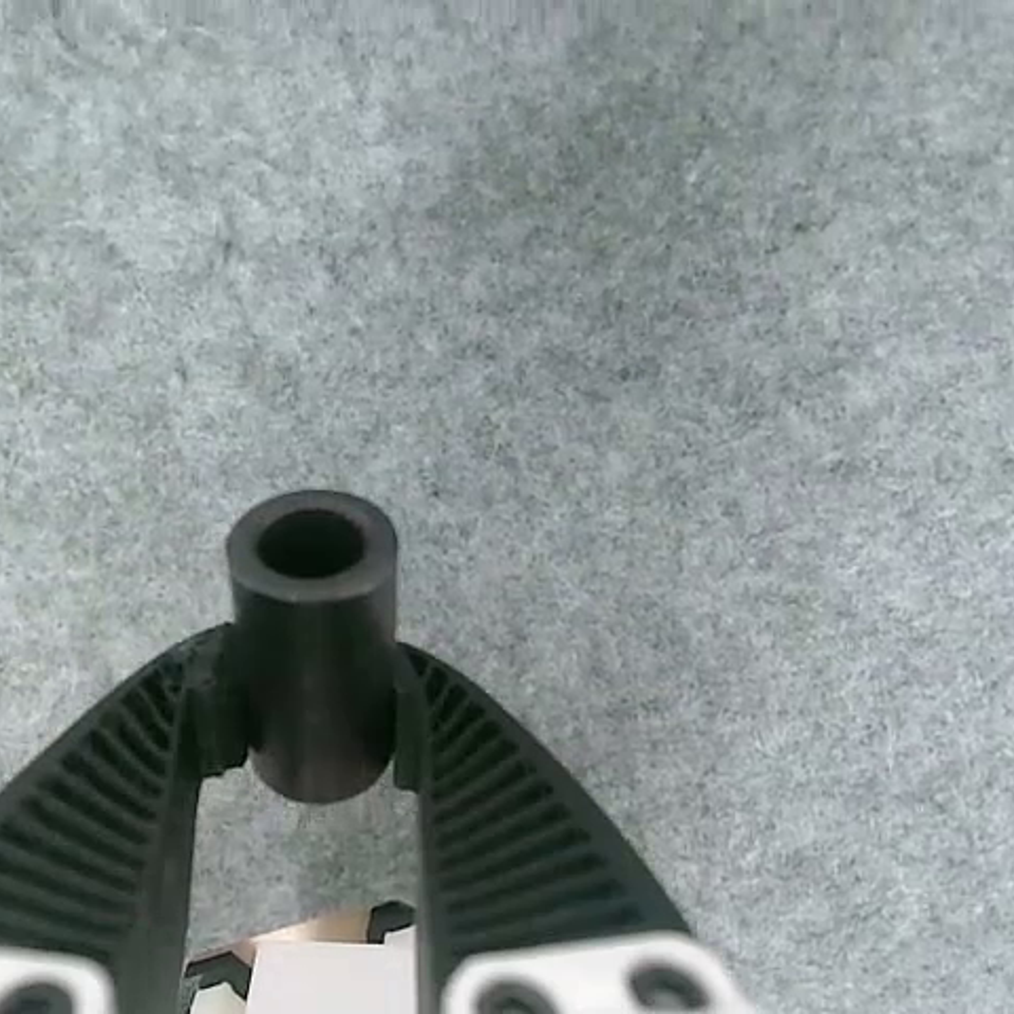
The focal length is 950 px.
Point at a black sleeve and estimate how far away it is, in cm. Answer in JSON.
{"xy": [309, 636], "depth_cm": 11.3}
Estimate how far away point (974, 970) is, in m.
0.27
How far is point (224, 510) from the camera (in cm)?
25.1
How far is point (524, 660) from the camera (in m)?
0.26
